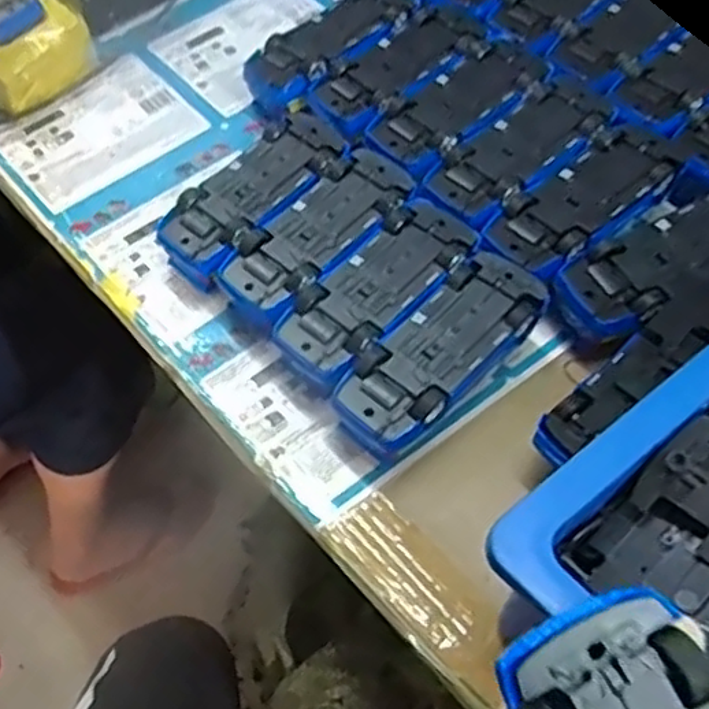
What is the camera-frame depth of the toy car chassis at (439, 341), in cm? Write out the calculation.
Opposite edges: (346, 432), (527, 271)
Real size across the line of sight ≈ 13.5 cm
Size in the image = √((527 − 346)² + (432 − 271)²) = 242 px
Focal length ≈ 800 px
Depth = focal length × real size / size in the image = 800 × 13.5 / 242 = 44.6 cm
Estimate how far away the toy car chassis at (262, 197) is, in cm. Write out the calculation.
Opposite edges: (318, 117), (173, 266)
Real size across the line of sight ≈ 13.2 cm
Size in the image = √((318 − 173)² + (266 − 117)²) = 208 px
Depth = focal length × real size / size in the image = 800 × 13.2 / 208 = 50.8 cm
